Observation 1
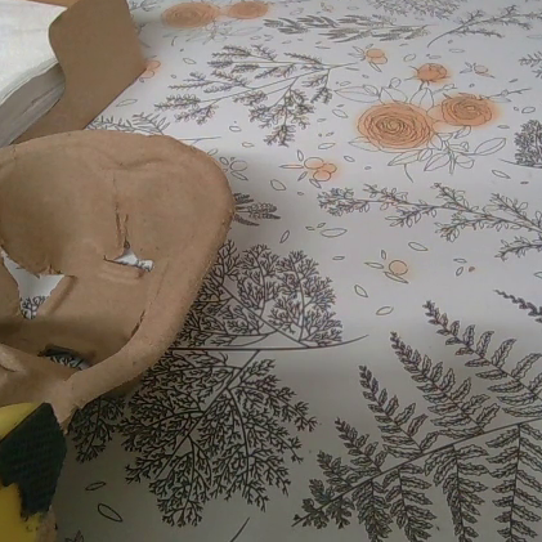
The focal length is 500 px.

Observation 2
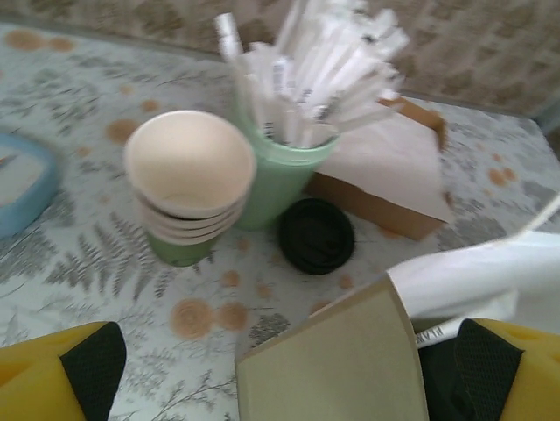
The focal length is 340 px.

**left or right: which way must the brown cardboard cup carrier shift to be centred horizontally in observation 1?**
Right.

